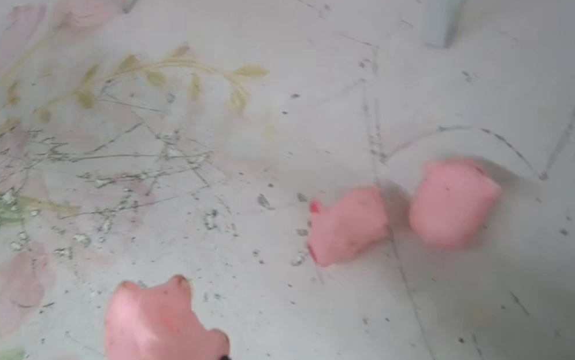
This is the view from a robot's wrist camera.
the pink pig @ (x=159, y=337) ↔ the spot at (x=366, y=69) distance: 0.23m
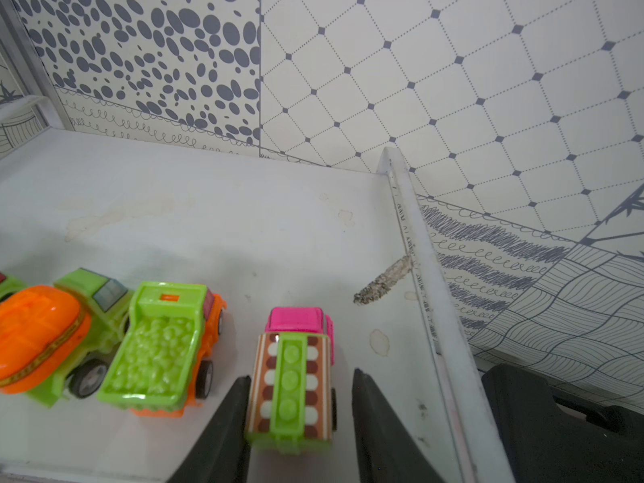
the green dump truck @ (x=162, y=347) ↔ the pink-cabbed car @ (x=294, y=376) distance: 0.04m
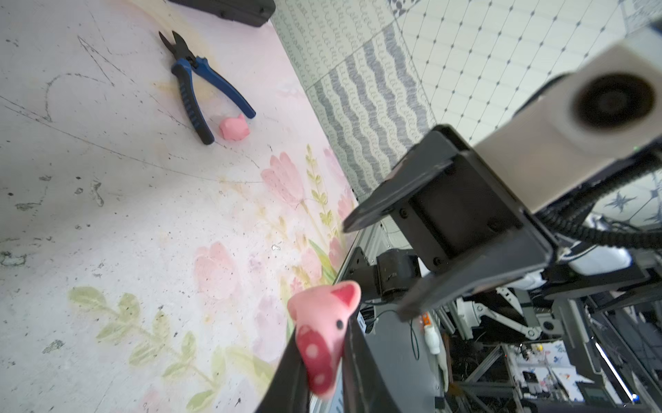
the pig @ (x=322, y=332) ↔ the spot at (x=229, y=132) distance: 0.33m
